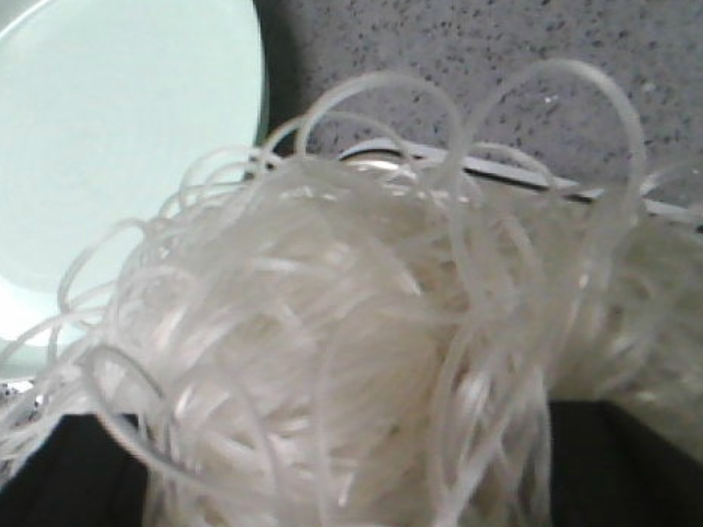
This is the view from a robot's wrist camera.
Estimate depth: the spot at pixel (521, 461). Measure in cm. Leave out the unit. 9.5
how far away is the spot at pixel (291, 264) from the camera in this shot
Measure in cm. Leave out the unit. 11.7
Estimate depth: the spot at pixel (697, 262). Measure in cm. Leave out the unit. 15.6
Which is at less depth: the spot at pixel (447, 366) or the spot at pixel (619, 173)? spot at pixel (447, 366)
